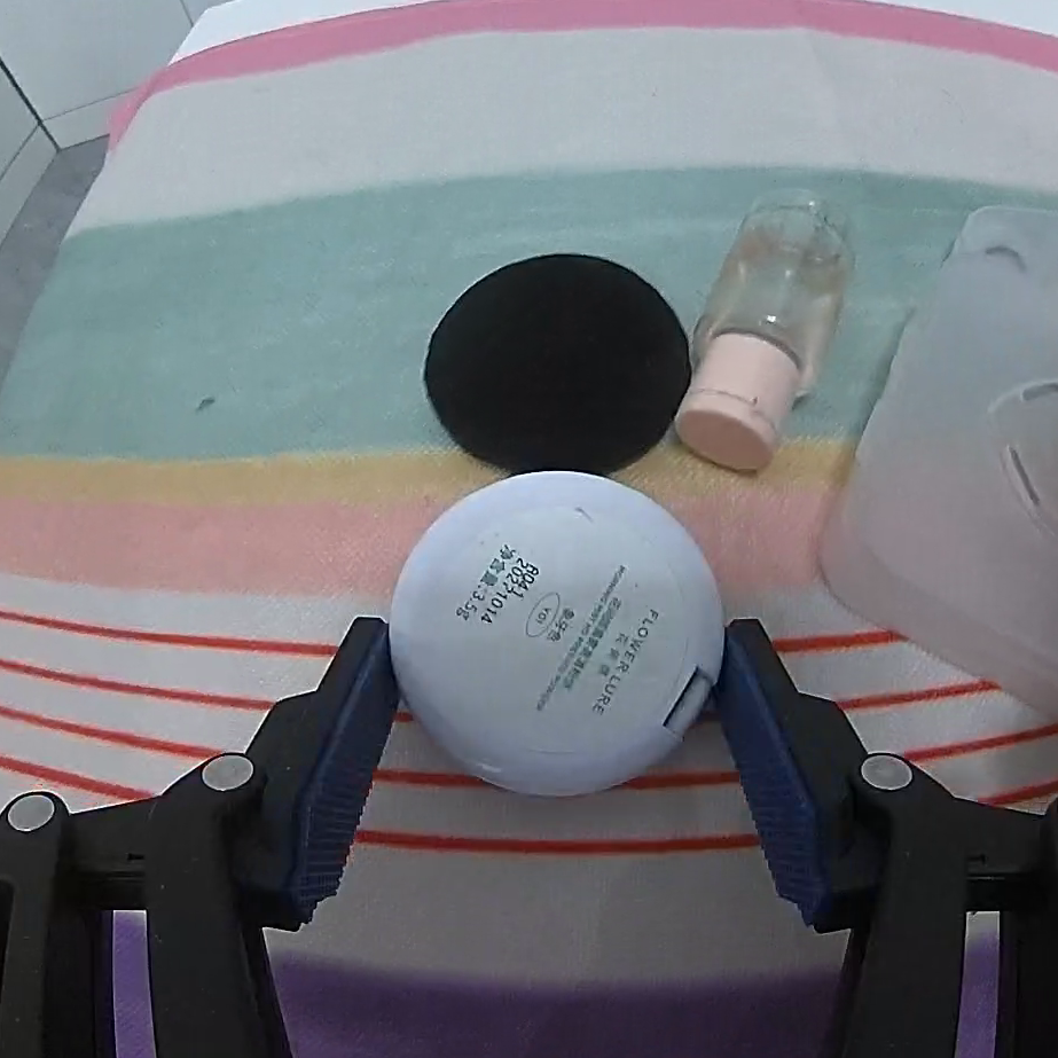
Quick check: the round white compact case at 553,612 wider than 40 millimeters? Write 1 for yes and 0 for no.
1

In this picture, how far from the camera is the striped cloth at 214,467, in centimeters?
It's about 15.3 centimeters away.

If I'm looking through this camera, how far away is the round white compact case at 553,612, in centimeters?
Looks like 11.3 centimeters.

